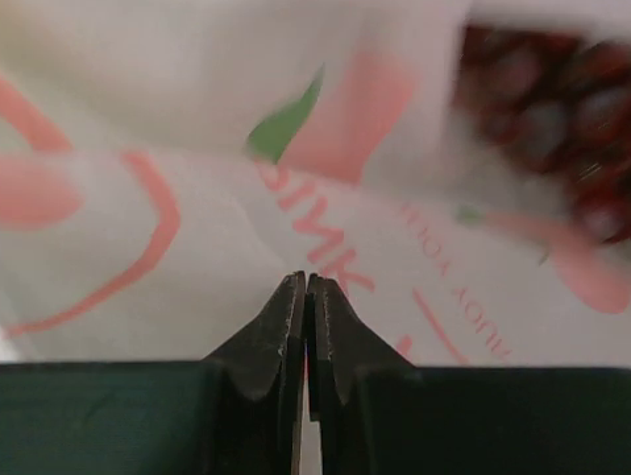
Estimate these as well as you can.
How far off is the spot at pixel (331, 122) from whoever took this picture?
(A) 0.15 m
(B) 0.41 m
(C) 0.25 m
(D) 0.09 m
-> C
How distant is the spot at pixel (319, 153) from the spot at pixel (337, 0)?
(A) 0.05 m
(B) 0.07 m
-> B
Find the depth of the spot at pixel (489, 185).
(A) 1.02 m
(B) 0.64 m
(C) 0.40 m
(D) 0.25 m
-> D
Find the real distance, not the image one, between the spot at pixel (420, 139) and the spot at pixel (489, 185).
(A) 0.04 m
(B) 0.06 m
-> A
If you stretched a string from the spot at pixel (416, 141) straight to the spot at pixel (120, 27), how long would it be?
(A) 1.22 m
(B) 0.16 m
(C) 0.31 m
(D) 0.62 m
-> B
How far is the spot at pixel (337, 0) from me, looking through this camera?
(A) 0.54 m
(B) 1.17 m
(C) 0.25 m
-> C
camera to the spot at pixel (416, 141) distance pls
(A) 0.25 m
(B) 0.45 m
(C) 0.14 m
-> A
